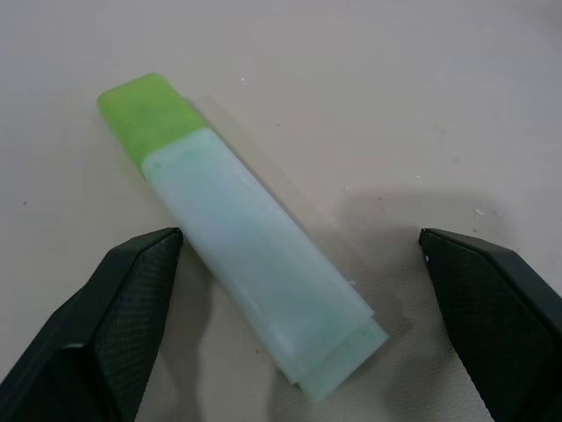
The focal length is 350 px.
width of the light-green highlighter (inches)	1.0
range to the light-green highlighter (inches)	3.5
